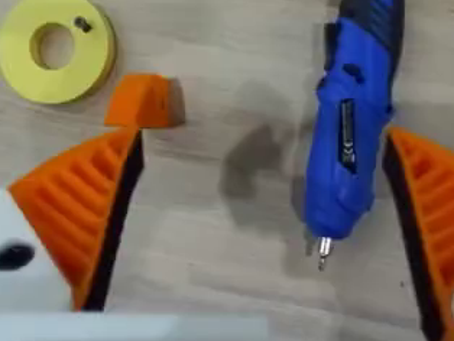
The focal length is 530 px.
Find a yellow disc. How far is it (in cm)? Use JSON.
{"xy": [51, 7], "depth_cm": 41.0}
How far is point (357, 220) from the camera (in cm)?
36.2
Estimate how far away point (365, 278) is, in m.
0.391
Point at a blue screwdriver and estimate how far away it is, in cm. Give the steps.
Pixel: (363, 36)
Endpoints: (319, 107), (391, 115)
Span in pixels = sqrt((391 - 319)^2 + (115 - 107)^2) = 72 px
Physical span ≈ 5.0 cm
Depth = focal length * physical span / span in pixels = 530 * 5.0 / 72 = 36.8 cm
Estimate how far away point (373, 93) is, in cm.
36.1
